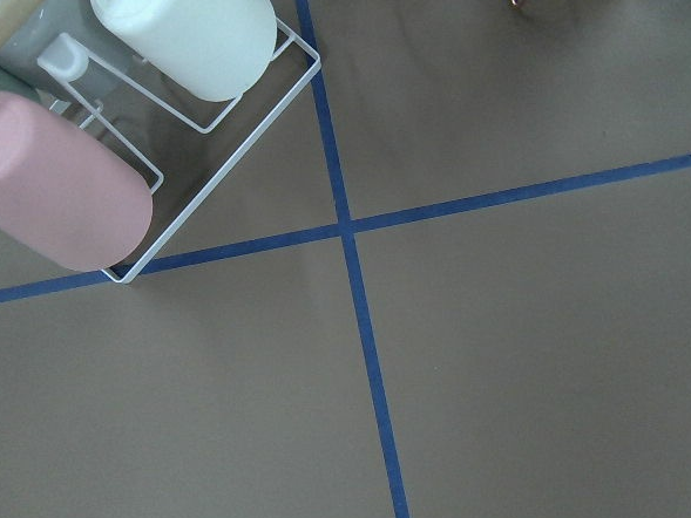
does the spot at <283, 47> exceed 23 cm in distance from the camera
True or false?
True.
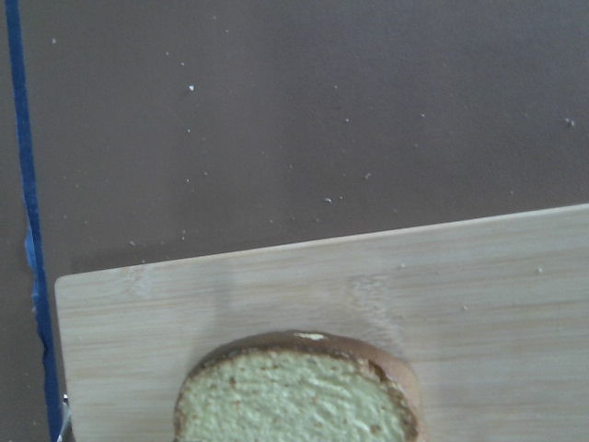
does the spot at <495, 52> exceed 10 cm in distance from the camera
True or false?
True.
